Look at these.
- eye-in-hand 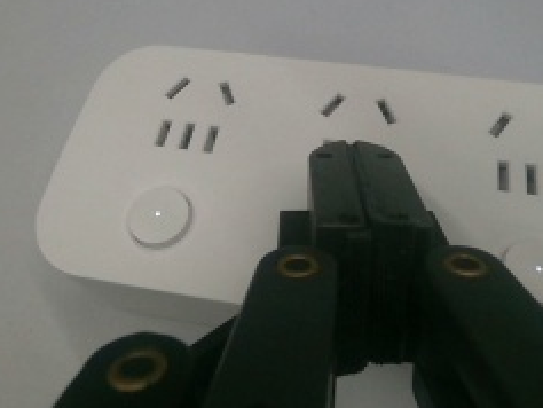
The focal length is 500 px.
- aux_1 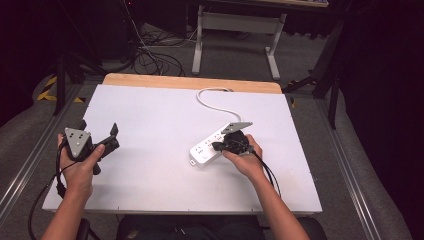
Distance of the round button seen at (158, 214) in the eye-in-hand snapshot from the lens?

11.6 centimeters

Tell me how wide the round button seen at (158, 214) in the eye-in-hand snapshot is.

1.5 centimeters

